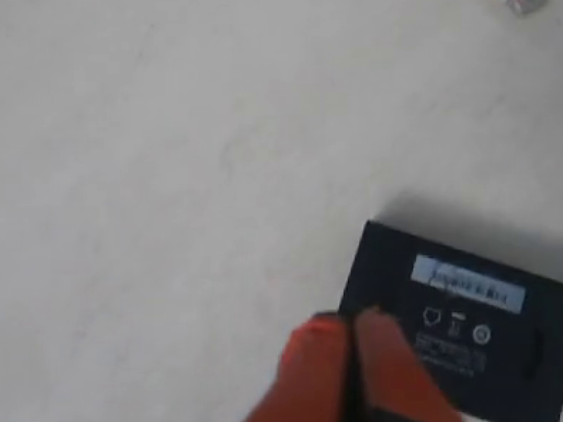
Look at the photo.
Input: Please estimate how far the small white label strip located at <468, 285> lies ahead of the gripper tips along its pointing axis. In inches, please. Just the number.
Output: 4.8
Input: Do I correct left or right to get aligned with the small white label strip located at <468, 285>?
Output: right
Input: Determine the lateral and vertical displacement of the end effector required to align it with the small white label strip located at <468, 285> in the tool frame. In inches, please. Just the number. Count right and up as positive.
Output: (1.7, -2.1)
